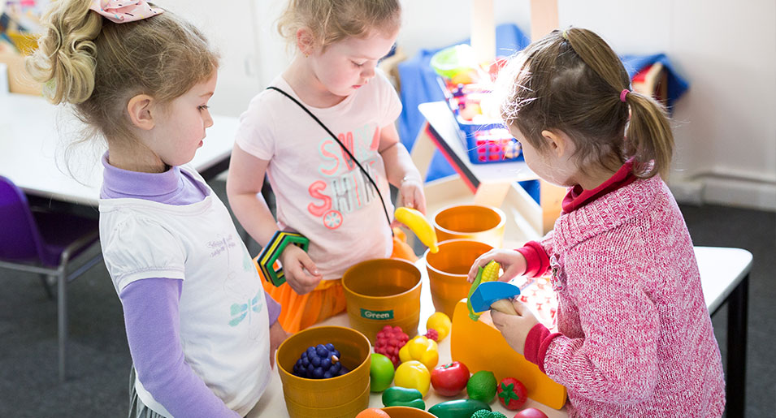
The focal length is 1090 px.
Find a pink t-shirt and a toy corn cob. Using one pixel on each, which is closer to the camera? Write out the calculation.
Pink t-shirt: at (326, 170), depth ~ 198.6 cm
Toy corn cob: at (481, 279), depth ~ 171.1 cm
Compare the depths: 171.1 < 198.6
Closer to the camera: toy corn cob
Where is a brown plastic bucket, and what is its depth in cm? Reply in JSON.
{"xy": [383, 295], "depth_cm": 193.9}
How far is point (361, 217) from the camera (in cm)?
204.0
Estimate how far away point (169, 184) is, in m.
1.601
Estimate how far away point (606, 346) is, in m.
1.511
